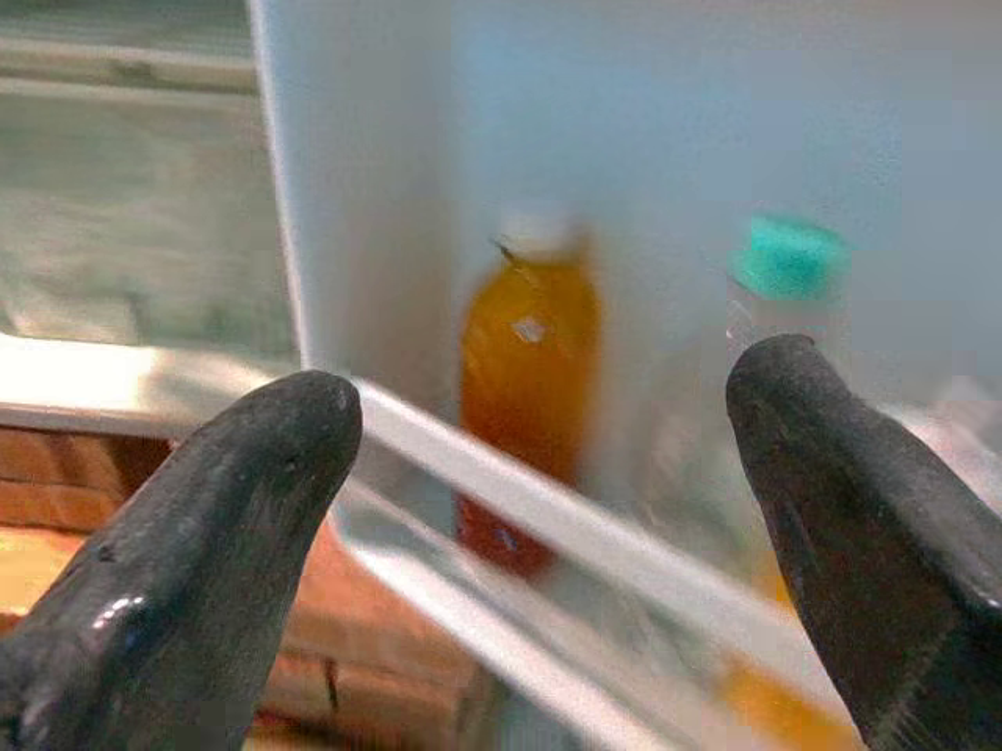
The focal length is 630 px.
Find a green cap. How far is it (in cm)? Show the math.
Pixel: (791, 258)
Endpoints: (745, 247), (837, 278)
Apparent size = sqrt((837 - 745)^2 + (278 - 247)^2) = 97 px
True size: about 2.4 cm
Depth = focal length * true size / apparent size = 630 * 2.4 / 97 = 15.6 cm
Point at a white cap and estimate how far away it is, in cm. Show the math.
Pixel: (537, 230)
Endpoints: (498, 231), (580, 231)
Apparent size = 580 - 498 = 82 px
True size: about 3.1 cm
Depth = focal length * true size / apparent size = 630 * 3.1 / 82 = 23.8 cm
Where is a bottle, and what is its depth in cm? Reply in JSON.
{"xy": [529, 335], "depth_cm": 24.7}
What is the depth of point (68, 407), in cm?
51.2
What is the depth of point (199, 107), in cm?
44.4
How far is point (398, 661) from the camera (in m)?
0.42
